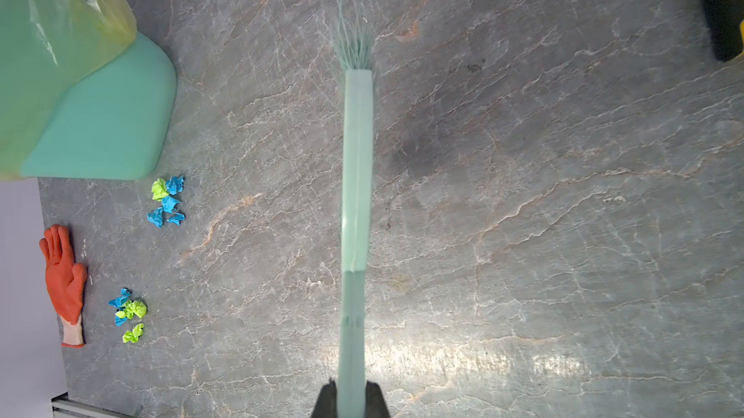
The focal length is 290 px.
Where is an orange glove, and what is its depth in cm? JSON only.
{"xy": [65, 272], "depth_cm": 54.5}
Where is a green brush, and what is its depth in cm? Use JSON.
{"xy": [353, 243], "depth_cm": 10.3}
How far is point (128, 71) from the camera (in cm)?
33.7
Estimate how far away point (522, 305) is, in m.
0.235
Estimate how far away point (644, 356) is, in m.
0.204
